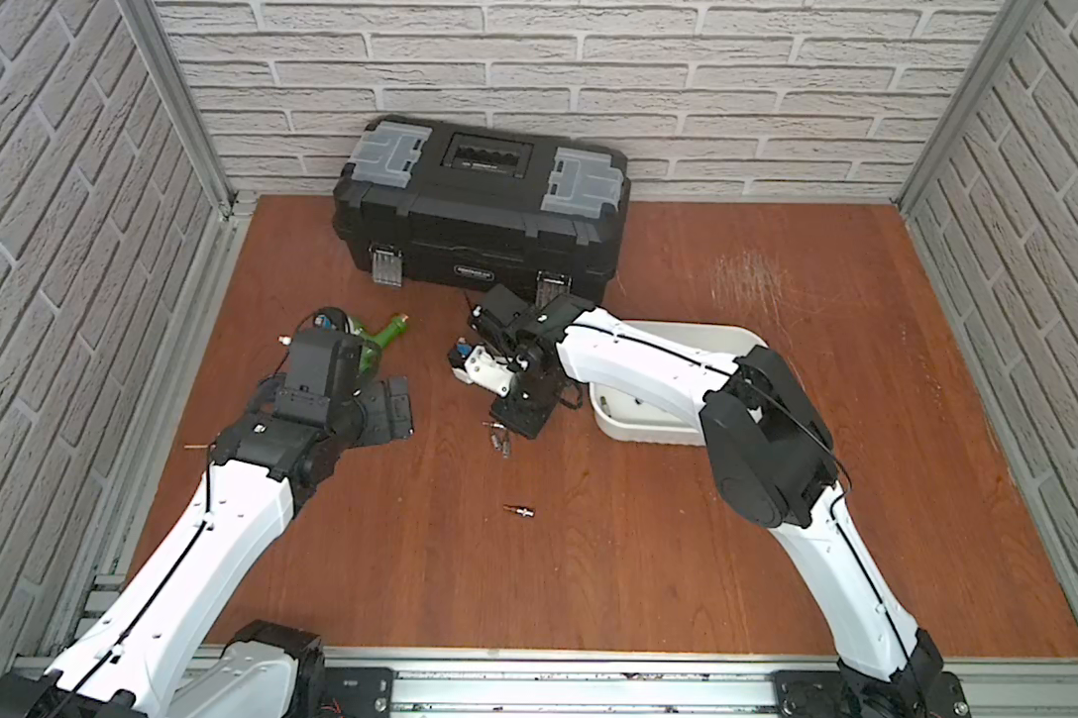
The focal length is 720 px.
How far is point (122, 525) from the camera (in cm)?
90.5
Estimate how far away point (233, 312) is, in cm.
109.3
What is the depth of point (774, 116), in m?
1.138
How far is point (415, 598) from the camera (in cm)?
82.9
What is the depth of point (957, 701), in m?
0.754
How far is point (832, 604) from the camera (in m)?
0.637
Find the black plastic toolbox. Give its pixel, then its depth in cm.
(448, 204), 98.5 cm
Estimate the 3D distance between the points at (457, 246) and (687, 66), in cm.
43.4
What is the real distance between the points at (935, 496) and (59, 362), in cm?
107.5
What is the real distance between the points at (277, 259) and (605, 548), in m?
0.673
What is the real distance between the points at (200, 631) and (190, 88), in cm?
86.0
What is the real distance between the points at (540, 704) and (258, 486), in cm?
43.9
